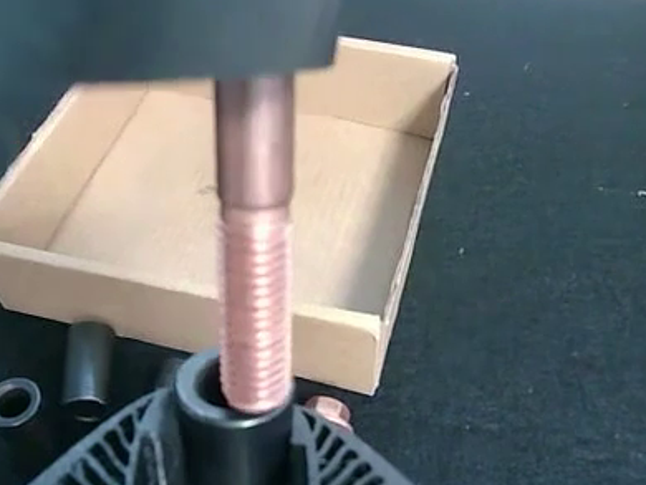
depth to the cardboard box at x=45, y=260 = 10.1 inches
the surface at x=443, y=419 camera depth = 10.5 inches
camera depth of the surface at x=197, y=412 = 4.4 inches
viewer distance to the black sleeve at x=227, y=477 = 4.6 inches
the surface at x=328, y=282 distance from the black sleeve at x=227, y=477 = 7.2 inches
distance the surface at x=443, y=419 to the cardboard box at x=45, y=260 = 5.9 inches
